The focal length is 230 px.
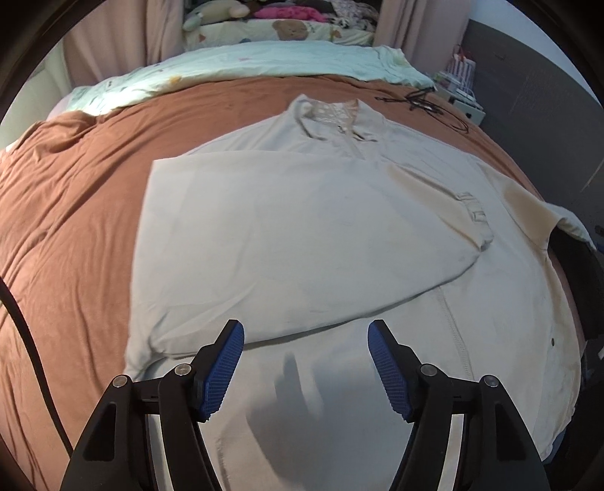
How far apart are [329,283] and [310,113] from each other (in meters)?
0.329

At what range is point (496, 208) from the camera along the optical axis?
0.319 m

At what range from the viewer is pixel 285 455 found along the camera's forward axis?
134 millimetres

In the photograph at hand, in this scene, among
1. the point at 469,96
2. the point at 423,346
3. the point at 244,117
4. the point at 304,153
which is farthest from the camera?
the point at 469,96

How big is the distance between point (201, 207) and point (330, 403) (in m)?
0.244

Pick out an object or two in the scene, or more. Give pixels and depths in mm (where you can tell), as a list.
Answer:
- pale shirt [302, 234]: 240 mm
- brown bedspread [76, 212]

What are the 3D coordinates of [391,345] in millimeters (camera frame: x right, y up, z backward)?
(36, -35, -86)

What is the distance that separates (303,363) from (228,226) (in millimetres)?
157

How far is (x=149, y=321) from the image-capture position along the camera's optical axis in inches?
6.27

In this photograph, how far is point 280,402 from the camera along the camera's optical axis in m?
0.157

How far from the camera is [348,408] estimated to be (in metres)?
0.158

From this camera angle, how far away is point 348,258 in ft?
0.755

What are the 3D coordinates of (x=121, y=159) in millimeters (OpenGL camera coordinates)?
(-341, 191, -300)

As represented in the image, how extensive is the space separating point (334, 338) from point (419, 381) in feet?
0.418

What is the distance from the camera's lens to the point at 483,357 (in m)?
0.182

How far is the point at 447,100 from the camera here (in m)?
0.954

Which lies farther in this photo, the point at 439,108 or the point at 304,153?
the point at 439,108

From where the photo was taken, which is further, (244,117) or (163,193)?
(244,117)
